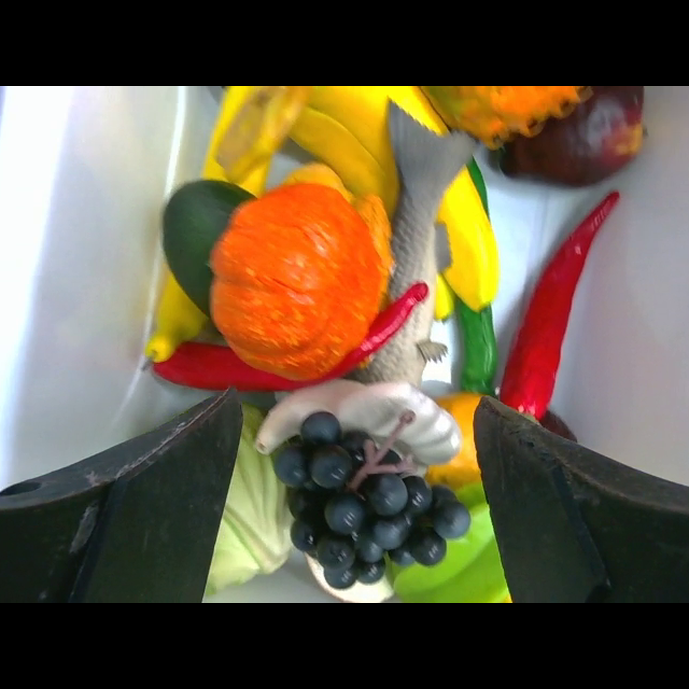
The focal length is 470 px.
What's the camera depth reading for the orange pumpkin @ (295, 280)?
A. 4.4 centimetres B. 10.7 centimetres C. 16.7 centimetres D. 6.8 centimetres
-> C. 16.7 centimetres
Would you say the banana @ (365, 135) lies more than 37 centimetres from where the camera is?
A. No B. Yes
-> A. No
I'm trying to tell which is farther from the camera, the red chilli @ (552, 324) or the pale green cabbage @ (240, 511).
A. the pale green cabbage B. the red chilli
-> B. the red chilli
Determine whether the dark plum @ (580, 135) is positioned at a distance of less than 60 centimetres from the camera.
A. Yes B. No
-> A. Yes
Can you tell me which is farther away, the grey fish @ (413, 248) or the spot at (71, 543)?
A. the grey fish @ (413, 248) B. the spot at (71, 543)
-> A. the grey fish @ (413, 248)
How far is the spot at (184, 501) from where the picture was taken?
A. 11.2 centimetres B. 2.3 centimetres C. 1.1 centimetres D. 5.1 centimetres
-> A. 11.2 centimetres
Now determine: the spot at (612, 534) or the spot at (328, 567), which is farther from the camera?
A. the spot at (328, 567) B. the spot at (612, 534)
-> A. the spot at (328, 567)
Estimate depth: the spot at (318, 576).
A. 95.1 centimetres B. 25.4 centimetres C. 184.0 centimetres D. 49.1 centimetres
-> B. 25.4 centimetres
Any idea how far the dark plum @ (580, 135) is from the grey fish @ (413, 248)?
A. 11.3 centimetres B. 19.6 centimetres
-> A. 11.3 centimetres
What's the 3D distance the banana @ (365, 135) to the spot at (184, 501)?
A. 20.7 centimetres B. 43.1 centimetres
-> A. 20.7 centimetres
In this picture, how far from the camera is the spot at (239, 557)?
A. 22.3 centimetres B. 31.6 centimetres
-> A. 22.3 centimetres
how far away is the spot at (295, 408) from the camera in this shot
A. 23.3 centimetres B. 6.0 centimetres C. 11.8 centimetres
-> A. 23.3 centimetres
